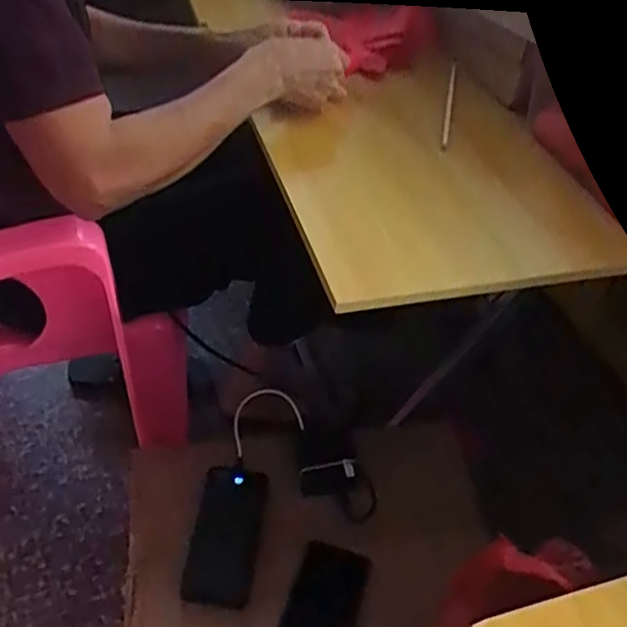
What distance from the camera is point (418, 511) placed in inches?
32.05

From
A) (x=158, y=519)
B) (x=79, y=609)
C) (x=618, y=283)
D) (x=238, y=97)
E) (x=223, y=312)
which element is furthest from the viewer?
(x=618, y=283)

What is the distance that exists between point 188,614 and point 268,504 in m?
0.149

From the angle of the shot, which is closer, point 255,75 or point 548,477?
point 255,75

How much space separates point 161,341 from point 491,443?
521mm

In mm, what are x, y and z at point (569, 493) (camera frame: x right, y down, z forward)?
(405, 284, 1060)

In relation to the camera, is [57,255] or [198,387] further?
[198,387]

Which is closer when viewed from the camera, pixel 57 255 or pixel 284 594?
pixel 57 255

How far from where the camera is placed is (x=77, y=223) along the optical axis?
62.4 centimetres

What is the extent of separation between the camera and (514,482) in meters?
1.053

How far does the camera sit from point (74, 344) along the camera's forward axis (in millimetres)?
788

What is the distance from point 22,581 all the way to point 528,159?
856 millimetres

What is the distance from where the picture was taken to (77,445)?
3.568 ft

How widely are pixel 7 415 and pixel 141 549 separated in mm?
496

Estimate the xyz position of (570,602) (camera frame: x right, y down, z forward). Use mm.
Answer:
(160, 180, 418)

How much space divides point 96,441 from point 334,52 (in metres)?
0.709

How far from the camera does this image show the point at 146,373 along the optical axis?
0.872 metres

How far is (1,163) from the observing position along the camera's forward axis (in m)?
0.651

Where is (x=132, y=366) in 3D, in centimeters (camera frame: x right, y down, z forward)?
(-22.8, 6.7, 84.5)

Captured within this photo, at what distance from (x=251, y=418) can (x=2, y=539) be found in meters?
0.407

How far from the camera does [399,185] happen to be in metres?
0.743

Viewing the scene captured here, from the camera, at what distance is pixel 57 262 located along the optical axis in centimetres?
63.1

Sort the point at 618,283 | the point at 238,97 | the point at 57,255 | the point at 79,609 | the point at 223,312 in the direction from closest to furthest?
the point at 57,255 < the point at 238,97 < the point at 79,609 < the point at 223,312 < the point at 618,283
